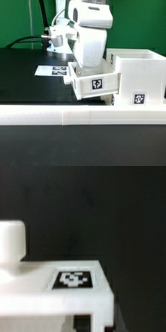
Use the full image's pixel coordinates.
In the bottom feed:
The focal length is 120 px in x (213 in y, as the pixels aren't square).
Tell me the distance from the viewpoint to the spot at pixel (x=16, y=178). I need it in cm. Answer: 12.0 cm
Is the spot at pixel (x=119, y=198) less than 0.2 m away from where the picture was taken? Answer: Yes
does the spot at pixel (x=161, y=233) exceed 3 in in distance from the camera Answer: Yes
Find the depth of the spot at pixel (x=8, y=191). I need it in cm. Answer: 12.1 cm
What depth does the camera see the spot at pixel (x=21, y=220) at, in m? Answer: 0.127 m
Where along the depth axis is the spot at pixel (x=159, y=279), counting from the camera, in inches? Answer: 6.0 in
